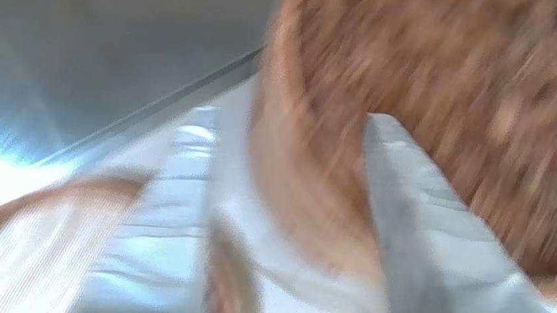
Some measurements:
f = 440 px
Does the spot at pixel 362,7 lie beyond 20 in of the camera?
no
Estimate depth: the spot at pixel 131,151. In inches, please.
18.2 in
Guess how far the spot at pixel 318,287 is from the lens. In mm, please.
461 mm
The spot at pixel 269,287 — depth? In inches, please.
17.8 in
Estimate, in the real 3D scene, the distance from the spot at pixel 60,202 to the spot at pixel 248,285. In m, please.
0.201 m
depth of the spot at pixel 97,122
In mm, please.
470 mm
